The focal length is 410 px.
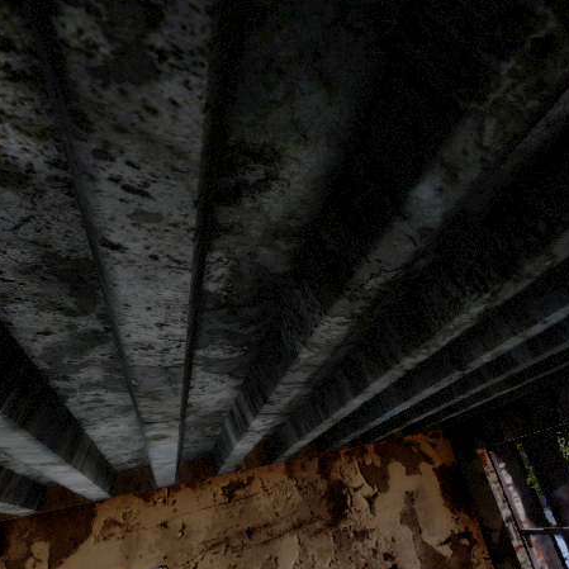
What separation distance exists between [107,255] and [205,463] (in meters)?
3.71

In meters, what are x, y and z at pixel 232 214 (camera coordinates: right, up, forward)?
(-0.12, 0.16, 0.96)

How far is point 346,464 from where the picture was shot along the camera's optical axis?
14.4ft

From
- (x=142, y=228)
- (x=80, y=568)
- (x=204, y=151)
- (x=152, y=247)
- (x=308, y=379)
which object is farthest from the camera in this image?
(x=80, y=568)

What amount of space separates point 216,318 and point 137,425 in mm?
1385

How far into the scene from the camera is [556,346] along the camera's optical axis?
6.91 ft

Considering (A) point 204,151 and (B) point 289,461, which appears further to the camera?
(B) point 289,461

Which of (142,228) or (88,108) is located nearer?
(88,108)

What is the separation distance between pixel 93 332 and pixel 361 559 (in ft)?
12.8

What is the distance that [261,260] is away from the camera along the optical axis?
1.15 meters

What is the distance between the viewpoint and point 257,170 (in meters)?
0.84

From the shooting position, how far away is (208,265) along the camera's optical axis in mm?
1124

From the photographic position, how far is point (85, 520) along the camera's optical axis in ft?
12.2

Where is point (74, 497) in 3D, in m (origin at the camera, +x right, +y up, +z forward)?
(-1.77, -1.81, 3.69)

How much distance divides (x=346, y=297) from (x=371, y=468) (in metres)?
3.98

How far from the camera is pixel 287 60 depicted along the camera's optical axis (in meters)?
0.64

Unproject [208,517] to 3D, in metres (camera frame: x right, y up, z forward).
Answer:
(-0.69, -2.16, 3.90)

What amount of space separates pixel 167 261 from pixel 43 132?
0.29 metres

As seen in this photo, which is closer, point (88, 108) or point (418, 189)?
point (88, 108)

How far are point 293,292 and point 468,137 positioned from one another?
749 millimetres

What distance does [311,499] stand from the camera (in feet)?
13.6

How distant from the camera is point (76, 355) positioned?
1475mm

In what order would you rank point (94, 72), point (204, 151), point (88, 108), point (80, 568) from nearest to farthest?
point (94, 72) < point (88, 108) < point (204, 151) < point (80, 568)
